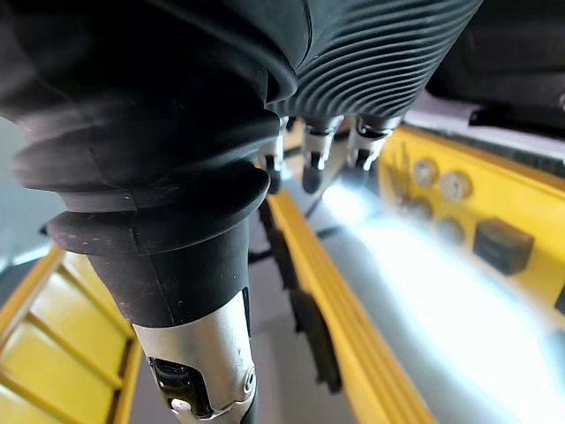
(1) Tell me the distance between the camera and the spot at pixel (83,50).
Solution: 43 mm
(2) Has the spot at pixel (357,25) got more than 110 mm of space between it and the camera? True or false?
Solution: false
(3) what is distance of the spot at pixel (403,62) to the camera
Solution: 91 mm
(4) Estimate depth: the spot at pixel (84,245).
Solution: 63 mm
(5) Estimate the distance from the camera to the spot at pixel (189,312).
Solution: 79 mm
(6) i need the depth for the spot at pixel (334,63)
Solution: 88 mm
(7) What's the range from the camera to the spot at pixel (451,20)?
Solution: 78 mm
